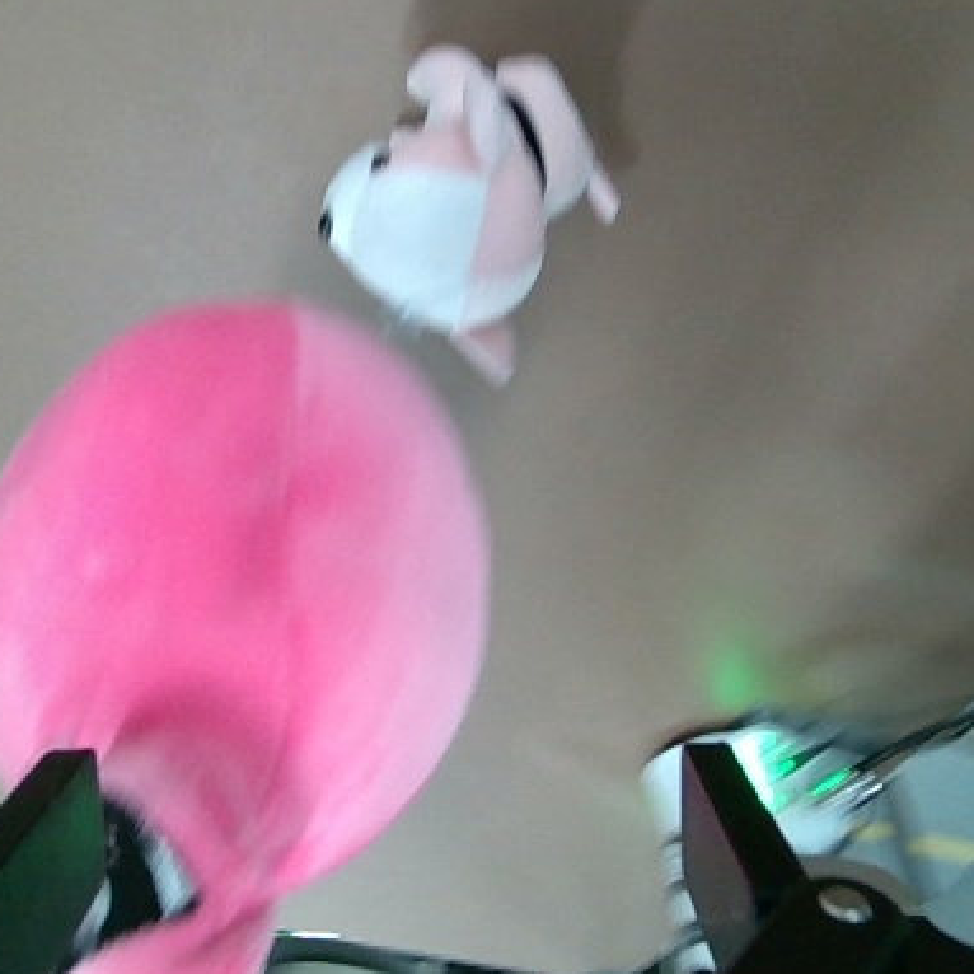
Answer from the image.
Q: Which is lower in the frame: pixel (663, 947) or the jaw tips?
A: pixel (663, 947)
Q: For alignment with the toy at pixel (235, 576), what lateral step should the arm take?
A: left by 4.2 cm
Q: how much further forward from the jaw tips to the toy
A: 7.5 cm
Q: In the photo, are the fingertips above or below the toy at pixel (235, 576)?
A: below
